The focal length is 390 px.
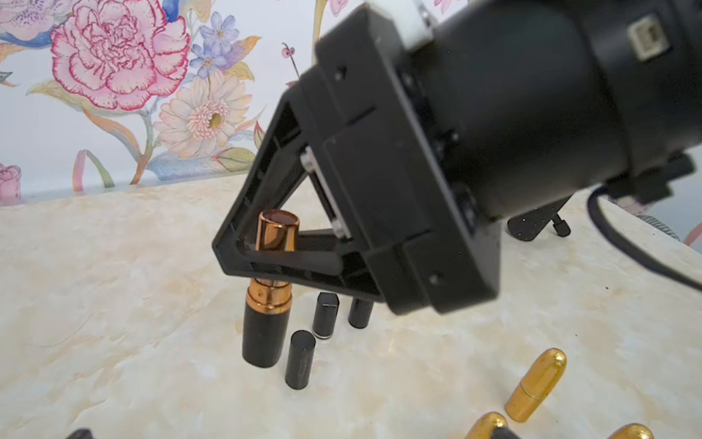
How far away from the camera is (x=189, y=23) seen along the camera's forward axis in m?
0.47

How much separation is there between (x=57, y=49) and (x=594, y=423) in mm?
635

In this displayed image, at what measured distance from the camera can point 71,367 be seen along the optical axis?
0.29 meters

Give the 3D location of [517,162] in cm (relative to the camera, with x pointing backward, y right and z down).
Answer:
(-10.1, 3.8, -1.2)

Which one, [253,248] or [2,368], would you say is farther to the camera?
[2,368]

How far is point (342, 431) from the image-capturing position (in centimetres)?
30.3

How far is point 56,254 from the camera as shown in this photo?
37.4 centimetres

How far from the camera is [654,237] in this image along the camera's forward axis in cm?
64.1

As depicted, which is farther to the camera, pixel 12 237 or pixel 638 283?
pixel 638 283

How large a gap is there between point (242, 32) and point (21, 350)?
1.379ft

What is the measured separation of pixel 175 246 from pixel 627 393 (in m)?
0.46

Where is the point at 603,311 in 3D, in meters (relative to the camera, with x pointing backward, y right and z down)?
(-0.484, 0.274, 0.096)

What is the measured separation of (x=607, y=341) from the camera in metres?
0.45

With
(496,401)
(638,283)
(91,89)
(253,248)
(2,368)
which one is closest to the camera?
(253,248)

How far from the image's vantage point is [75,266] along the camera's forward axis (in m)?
0.37

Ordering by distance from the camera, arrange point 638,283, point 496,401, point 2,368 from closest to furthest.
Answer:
point 2,368, point 496,401, point 638,283

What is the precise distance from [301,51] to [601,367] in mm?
500

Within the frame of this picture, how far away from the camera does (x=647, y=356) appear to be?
1.450ft

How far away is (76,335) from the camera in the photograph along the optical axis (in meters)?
0.31

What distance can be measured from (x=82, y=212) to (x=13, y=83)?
153 millimetres

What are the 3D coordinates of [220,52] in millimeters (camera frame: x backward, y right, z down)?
(-508, -176, -207)

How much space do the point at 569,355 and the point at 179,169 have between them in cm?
52.3

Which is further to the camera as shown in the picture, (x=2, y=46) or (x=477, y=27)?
(x=2, y=46)
